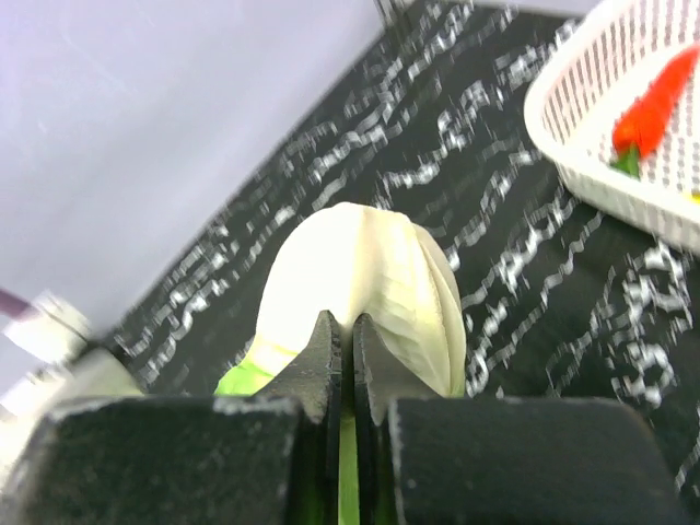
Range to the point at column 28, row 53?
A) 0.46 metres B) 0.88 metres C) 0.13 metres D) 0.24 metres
A

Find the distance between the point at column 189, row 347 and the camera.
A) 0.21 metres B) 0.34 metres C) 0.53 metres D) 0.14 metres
C

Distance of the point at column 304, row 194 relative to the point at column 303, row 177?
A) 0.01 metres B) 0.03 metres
B

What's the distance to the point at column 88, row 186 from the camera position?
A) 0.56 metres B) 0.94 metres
A

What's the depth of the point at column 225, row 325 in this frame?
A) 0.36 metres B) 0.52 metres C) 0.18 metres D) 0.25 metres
B

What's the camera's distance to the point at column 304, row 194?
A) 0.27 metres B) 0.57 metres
B

